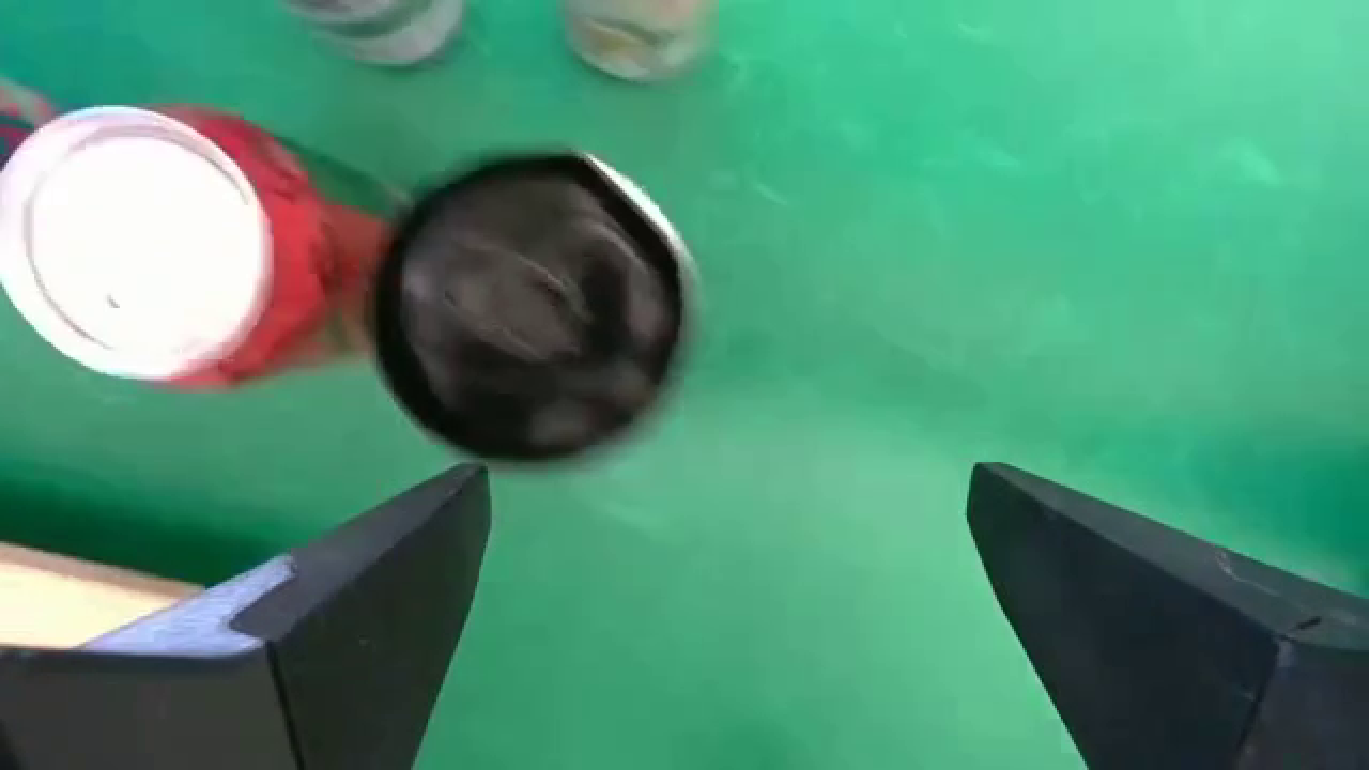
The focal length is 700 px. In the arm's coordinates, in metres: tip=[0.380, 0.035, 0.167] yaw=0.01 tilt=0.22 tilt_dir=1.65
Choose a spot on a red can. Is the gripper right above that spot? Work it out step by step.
Red can: at (129, 247)
Where the gripper would land: (714, 369)
Error right in the picture ≈ -0.127 m
Error up in the picture ≈ 0.043 m
Picture right, in the arm's axes = (cos(yaw), sin(yaw)) = (cos(0.01), sin(0.01)) = (1.000, 0.010)
Picture up, in the arm's axes = (-sin(yaw), cos(yaw)) = (-0.010, 1.000)
Move = error right × picture right + error up × picture up = -0.127 × (1.000, 0.010) + 0.043 × (-0.010, 1.000) = (-0.127, 0.042) m
New position = tip + move = (0.380, 0.035) + (-0.127, 0.042) = (0.253, 0.077) m
Distance to move = √((-0.127)² + 0.042²) = 0.134 m
Lined up (within 0.02 m)? 0.134 ≥ 0.02, so no
